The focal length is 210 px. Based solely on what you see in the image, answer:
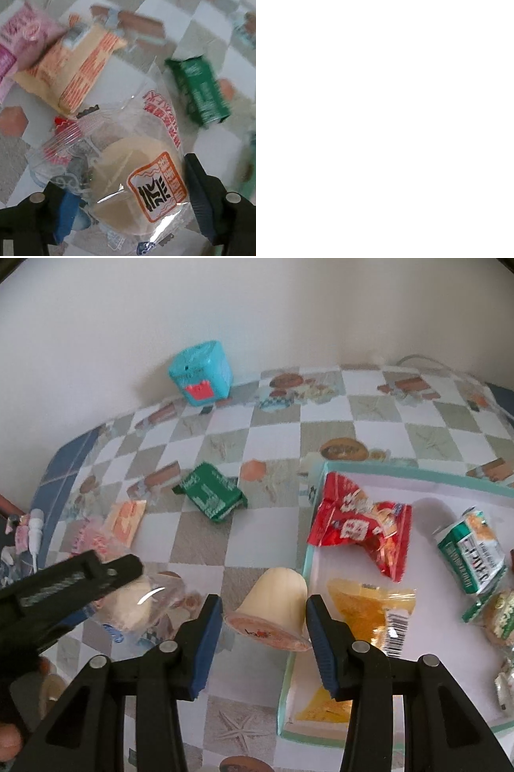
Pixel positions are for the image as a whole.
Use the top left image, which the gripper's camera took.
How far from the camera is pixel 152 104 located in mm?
115

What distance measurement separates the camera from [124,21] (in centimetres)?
22.2

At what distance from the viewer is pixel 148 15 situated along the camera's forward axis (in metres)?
0.233

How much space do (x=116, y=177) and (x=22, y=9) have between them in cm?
18.4

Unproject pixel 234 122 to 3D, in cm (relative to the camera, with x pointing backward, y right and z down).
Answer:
(-23.6, 13.2, -0.4)

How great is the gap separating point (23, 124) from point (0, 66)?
56mm

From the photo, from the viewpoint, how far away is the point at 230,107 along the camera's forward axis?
9.41 inches

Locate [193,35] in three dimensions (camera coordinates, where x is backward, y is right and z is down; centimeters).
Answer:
(-24.6, 8.7, -11.9)

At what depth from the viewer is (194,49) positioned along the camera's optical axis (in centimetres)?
24.1

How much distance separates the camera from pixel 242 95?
0.249 meters

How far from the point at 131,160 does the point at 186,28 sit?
0.222 m

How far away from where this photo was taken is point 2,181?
160 millimetres

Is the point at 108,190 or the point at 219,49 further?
the point at 219,49

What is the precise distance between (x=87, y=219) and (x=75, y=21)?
0.606ft

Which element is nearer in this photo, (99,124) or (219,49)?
(99,124)

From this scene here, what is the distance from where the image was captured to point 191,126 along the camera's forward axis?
21.9 cm

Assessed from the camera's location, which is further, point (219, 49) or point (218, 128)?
point (219, 49)
